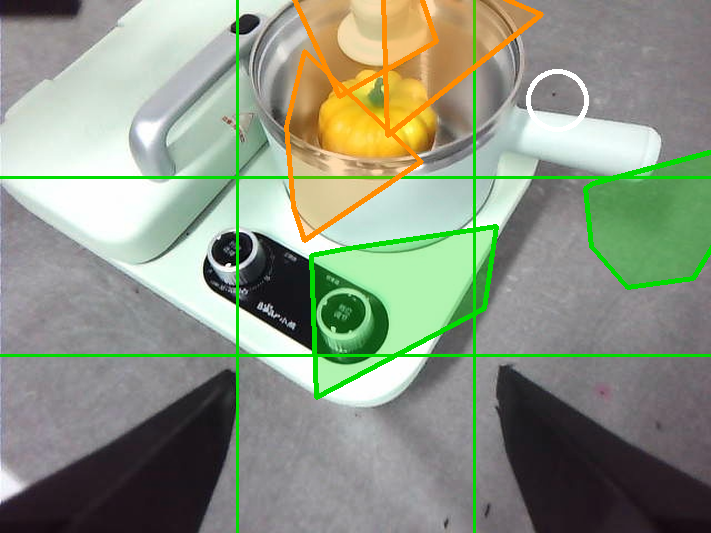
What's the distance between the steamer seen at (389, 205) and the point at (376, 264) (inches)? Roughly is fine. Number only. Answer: 2
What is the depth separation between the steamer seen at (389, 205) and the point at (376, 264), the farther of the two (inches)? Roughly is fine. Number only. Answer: 2
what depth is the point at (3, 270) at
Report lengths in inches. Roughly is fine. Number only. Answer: 16
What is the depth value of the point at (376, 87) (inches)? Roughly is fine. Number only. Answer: 13
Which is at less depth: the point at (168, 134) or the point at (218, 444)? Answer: point at (218, 444)
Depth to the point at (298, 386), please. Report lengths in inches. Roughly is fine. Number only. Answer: 14
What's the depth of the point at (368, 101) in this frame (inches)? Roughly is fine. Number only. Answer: 13
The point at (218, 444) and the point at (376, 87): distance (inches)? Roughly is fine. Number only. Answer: 10
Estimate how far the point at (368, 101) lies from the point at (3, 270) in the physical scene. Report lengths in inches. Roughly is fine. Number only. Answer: 13
